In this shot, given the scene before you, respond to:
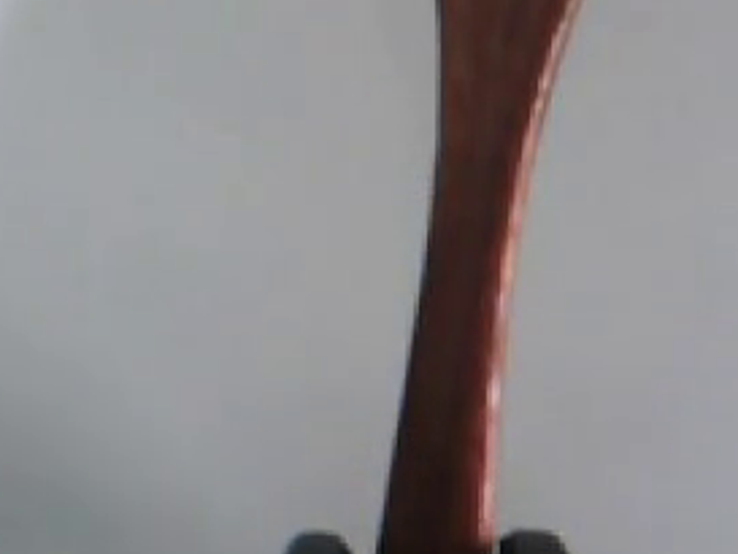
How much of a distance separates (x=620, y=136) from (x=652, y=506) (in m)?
0.042

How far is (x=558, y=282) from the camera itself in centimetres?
14.9

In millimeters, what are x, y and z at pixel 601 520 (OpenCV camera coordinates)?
(26, 27, 146)

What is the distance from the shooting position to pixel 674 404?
148 mm

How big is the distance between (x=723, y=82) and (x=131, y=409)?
0.077 meters

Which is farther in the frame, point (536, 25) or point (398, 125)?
point (398, 125)

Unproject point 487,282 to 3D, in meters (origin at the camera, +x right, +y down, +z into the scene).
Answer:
(0.009, 0.000, 0.106)

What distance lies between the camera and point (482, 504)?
105 mm

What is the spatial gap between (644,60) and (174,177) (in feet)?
0.183

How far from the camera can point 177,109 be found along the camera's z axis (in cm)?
15.2

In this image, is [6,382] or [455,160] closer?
[455,160]

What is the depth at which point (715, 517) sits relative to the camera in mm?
146

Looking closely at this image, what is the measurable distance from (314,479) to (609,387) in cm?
3.4

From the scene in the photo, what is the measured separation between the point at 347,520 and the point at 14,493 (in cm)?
3.6

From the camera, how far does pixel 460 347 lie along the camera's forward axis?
0.105 meters

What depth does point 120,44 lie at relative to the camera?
15.3 cm

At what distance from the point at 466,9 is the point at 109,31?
0.196 ft

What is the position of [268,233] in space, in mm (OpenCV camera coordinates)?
(-11, -5, 150)

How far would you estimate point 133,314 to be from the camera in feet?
0.488

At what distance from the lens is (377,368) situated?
5.83 inches

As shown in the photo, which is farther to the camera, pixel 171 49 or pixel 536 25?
pixel 171 49
